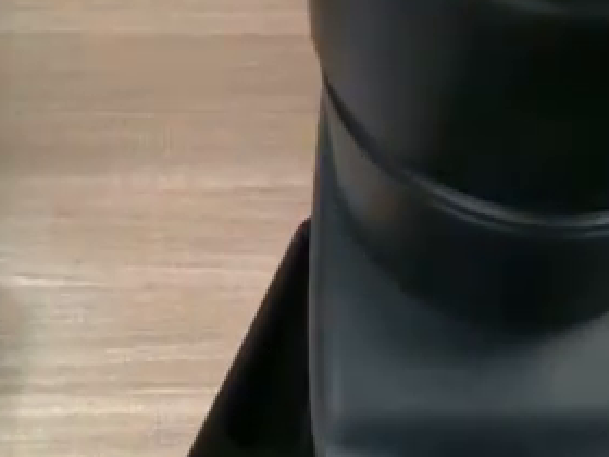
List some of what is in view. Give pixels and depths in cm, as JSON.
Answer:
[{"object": "bottle", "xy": [518, 290], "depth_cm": 6.0}]

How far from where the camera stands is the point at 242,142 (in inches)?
17.78

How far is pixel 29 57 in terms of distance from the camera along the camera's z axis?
471mm

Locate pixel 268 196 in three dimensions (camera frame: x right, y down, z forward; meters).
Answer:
(-0.019, -0.019, 0.439)

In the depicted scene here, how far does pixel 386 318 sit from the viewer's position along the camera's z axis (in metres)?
0.069

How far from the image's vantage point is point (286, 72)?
18.44 inches

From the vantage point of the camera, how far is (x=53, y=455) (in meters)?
0.389

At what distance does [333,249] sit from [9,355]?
1.239 feet

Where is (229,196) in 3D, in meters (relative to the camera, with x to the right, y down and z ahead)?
(-0.043, -0.019, 0.439)

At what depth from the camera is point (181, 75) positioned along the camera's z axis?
0.468 m

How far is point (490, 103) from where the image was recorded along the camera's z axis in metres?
0.044

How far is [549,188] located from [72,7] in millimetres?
486

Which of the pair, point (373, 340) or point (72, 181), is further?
point (72, 181)

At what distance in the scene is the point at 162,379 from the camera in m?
0.402

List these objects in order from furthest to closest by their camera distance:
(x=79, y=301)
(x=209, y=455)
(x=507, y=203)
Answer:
(x=79, y=301)
(x=209, y=455)
(x=507, y=203)

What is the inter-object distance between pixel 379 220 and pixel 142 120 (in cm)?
41.2

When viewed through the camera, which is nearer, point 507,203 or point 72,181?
point 507,203
